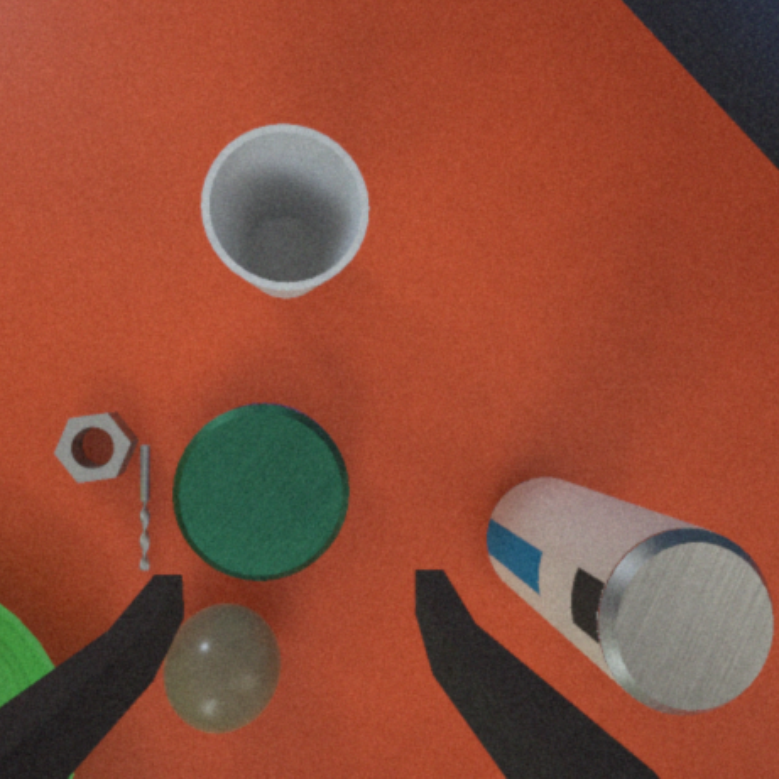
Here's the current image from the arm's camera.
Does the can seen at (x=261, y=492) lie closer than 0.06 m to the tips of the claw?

Nope

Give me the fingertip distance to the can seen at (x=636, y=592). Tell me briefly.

0.121 m, roughly.

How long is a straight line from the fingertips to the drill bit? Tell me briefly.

Looks like 0.164 m.

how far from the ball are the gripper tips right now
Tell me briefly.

0.121 m away.

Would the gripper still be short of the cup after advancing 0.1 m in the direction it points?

Yep

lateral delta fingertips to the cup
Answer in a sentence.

It's 0.015 m to the left.

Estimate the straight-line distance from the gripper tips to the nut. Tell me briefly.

Close to 0.178 m.

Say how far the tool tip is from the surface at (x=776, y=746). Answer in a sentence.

That's about 0.348 m.

